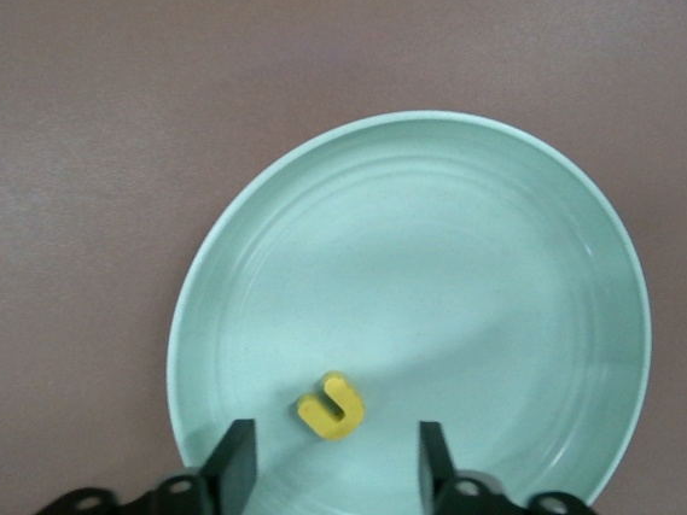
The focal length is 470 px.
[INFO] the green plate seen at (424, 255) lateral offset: right 1.4 inches
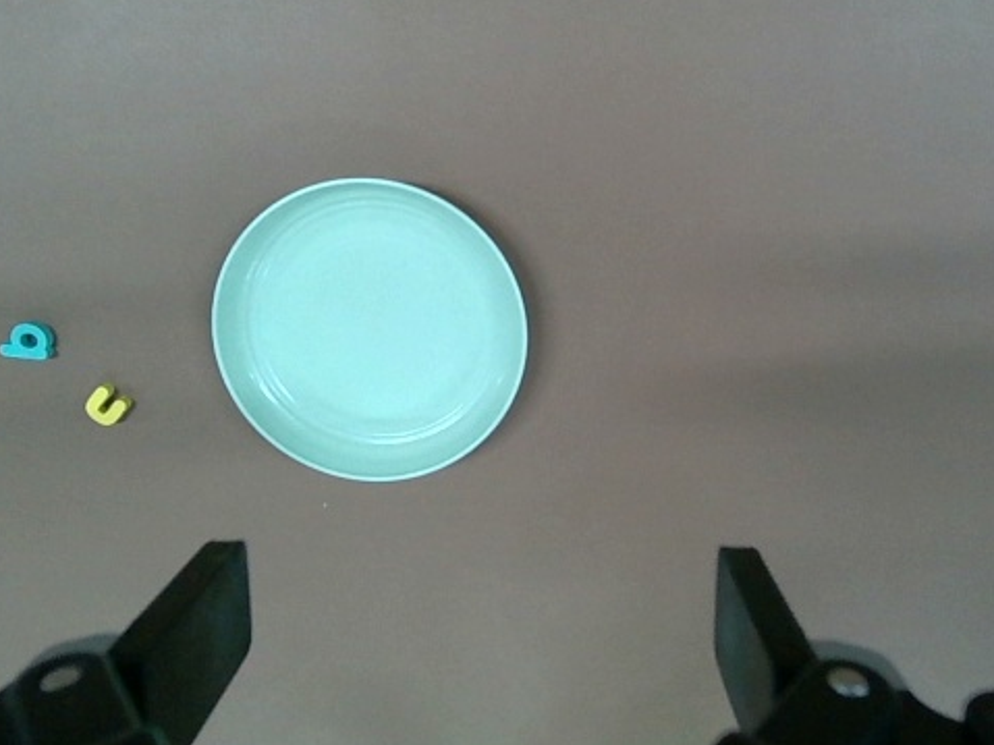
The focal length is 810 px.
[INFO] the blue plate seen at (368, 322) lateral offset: left 3.9 inches
